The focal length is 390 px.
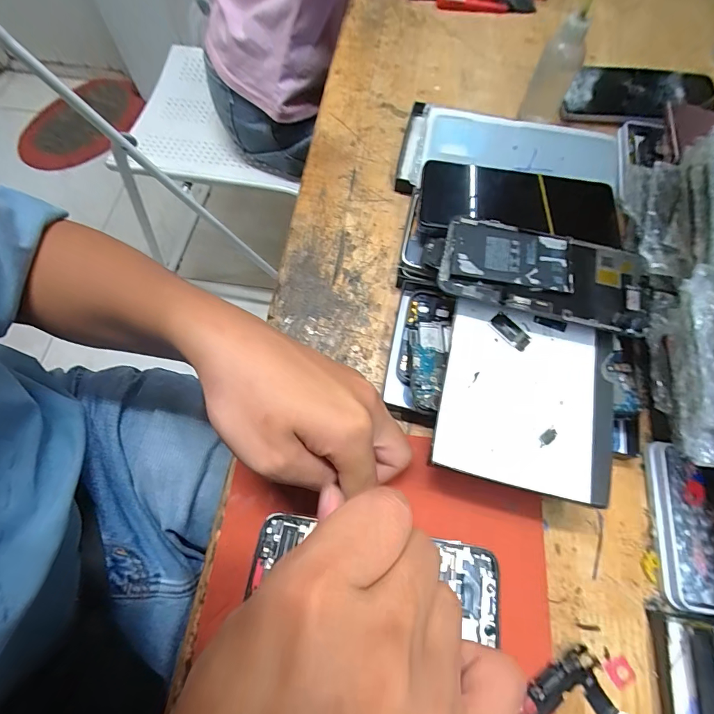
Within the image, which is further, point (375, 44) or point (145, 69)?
point (145, 69)

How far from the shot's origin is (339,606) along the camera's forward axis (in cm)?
10.9

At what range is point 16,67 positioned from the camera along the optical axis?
3.945ft

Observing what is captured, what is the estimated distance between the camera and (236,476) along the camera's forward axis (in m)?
0.259

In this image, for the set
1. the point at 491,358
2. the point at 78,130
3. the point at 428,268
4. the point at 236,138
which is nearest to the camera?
the point at 491,358

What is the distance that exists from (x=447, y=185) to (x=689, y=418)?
23.1cm

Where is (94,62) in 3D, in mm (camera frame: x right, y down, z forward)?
(-771, -868, 1158)

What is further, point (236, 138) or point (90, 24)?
point (90, 24)

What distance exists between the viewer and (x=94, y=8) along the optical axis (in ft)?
3.391

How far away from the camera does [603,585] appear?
24.6 centimetres

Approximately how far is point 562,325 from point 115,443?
401mm

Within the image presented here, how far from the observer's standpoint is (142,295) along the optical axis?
0.245 meters

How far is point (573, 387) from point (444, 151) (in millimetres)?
218

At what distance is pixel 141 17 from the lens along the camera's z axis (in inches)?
38.92

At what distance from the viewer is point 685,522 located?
24.3cm

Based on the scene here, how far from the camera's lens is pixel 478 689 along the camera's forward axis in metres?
0.125

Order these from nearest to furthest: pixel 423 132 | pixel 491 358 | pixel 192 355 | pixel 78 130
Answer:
pixel 192 355, pixel 491 358, pixel 423 132, pixel 78 130

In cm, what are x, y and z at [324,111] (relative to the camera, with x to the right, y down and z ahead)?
(-3.2, -24.1, 38.6)

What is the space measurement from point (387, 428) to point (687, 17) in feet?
2.138

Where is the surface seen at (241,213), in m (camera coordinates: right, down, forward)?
(-0.336, -0.417, 1.147)

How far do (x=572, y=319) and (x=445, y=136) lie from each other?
0.188 m

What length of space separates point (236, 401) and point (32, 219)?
230 millimetres

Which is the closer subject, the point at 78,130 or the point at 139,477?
the point at 139,477
